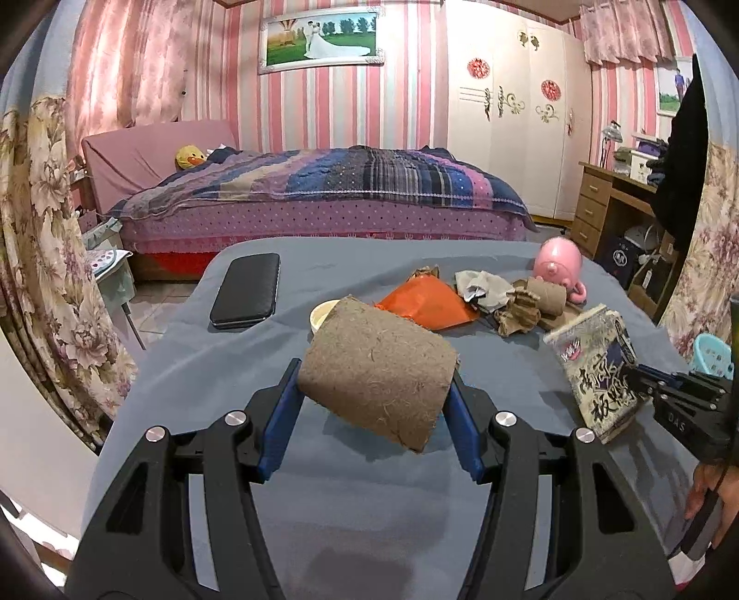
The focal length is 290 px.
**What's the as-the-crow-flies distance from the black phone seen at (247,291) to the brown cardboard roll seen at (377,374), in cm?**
28.3cm

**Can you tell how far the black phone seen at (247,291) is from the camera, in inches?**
13.2in

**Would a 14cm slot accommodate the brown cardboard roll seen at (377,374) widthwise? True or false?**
True

